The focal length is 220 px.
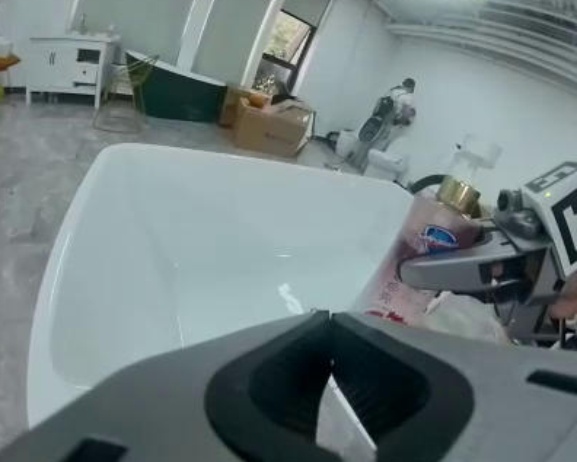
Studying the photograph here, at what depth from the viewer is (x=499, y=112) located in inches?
74.11

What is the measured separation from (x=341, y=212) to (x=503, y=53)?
334.0 cm

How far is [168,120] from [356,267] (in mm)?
2712

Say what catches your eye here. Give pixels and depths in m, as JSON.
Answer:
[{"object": "bathtub", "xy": [156, 263], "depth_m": 0.776}, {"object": "bottle", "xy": [436, 247], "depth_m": 0.167}]

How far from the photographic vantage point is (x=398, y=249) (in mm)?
191

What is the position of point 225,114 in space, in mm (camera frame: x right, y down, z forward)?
(-884, -1509, 2668)

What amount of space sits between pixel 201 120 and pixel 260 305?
8.875 ft

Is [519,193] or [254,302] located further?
[254,302]

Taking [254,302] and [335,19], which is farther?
[335,19]

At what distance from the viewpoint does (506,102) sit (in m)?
1.763

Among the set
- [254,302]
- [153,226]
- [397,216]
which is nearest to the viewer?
[153,226]

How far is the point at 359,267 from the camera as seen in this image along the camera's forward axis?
127.6cm

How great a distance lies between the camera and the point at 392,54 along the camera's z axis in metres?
3.166

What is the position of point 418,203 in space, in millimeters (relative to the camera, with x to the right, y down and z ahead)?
(120, -24, 179)

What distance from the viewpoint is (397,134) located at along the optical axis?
3.278 m

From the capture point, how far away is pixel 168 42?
2.301 metres

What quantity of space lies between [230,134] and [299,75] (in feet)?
6.034

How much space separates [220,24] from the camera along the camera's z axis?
2376 millimetres
